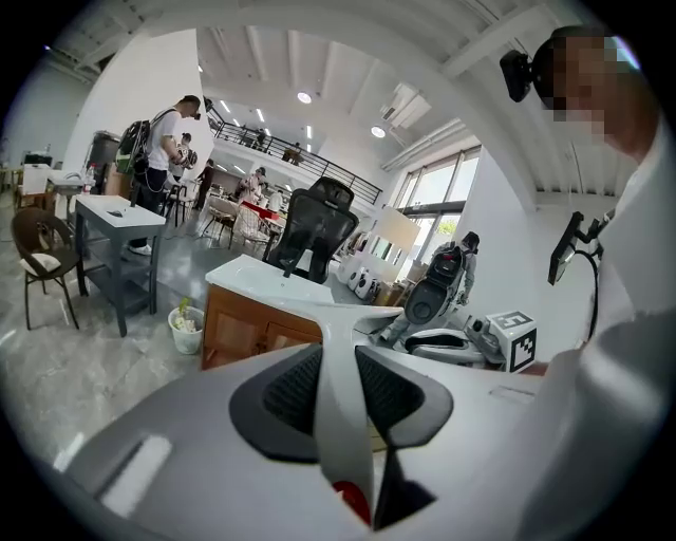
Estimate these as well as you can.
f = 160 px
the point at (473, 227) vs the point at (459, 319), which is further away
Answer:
the point at (473, 227)
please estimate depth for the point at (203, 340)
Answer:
60.7 centimetres
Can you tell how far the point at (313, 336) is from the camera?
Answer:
69.2 centimetres
